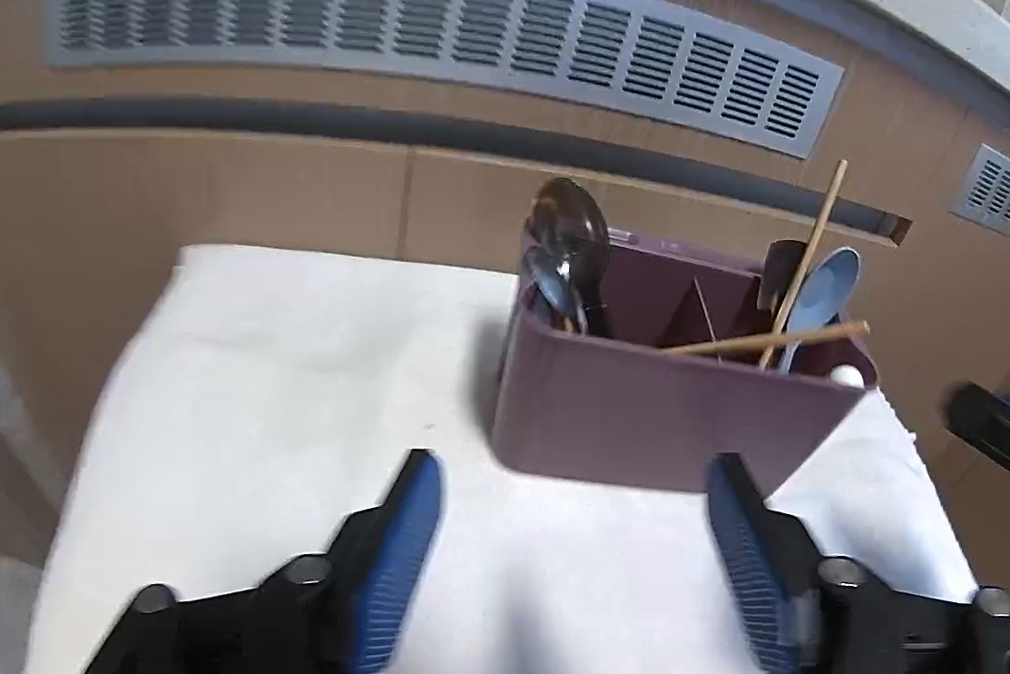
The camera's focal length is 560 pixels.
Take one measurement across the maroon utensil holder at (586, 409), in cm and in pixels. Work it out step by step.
True span ≈ 13.1 cm
Opposite edges: (672, 489), (706, 250)
Apparent span = √((706 − 672)² + (489 − 250)²) = 241 px
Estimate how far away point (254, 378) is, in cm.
28.2
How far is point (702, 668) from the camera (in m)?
0.22
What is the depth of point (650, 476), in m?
0.29
